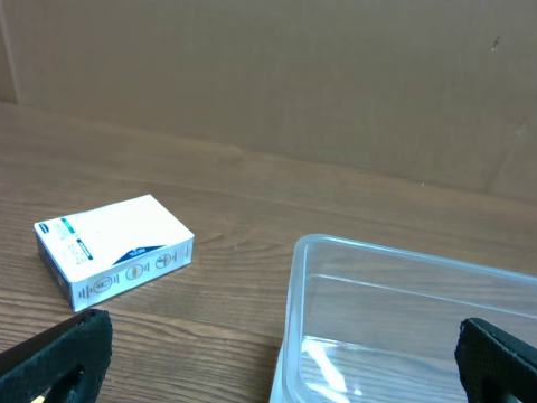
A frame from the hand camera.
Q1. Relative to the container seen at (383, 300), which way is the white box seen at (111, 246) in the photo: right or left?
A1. left

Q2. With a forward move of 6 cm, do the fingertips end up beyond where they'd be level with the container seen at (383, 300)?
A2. no

